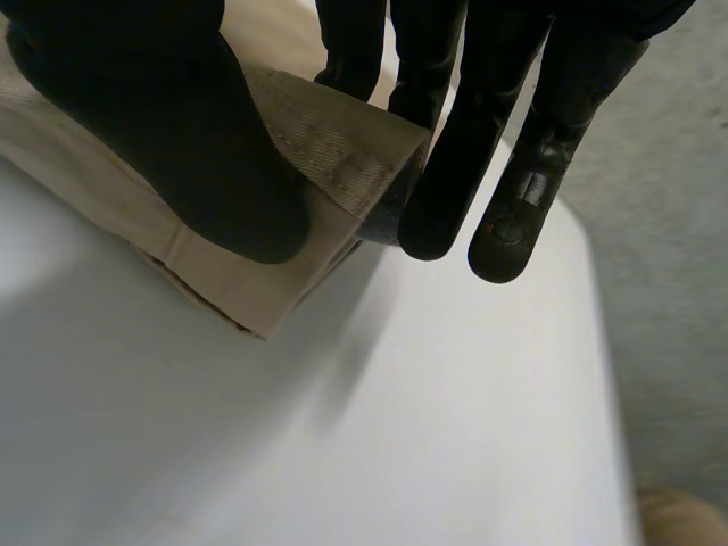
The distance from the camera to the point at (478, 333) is 31.6 centimeters.
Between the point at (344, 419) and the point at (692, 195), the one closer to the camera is the point at (344, 419).
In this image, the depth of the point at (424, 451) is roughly 23.8 centimeters.
